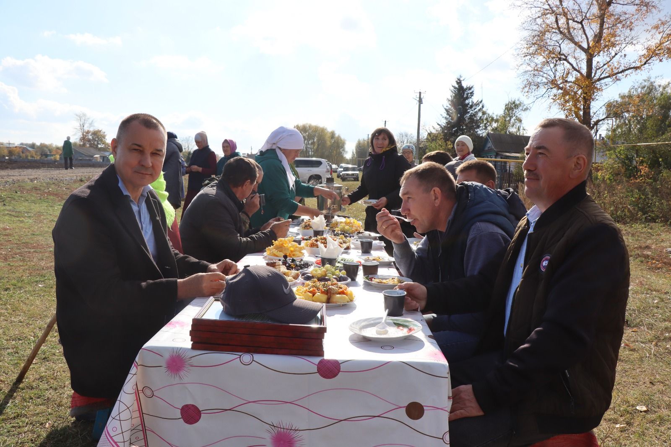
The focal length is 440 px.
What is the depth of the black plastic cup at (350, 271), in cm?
281.2
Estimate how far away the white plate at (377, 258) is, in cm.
328.3
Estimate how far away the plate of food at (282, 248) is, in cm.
338.3
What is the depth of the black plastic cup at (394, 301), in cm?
207.6
